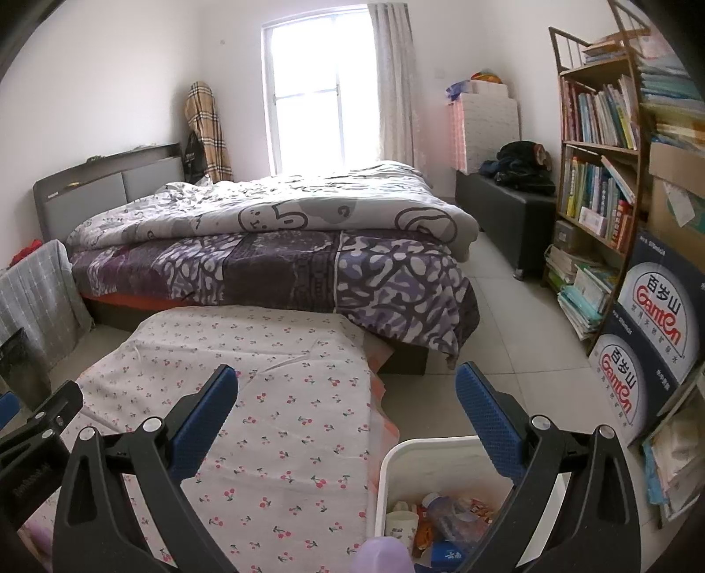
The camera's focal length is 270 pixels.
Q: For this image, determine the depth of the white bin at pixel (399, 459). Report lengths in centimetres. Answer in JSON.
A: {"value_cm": 27.9}
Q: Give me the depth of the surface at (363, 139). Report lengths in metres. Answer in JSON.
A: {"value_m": 2.231}
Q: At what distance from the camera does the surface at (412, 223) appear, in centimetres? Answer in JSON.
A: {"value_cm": 59.9}
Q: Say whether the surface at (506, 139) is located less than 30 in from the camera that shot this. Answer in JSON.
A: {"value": false}
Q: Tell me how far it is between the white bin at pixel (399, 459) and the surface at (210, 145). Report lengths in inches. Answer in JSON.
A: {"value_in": 111.5}
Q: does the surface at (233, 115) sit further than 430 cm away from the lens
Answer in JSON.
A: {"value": false}
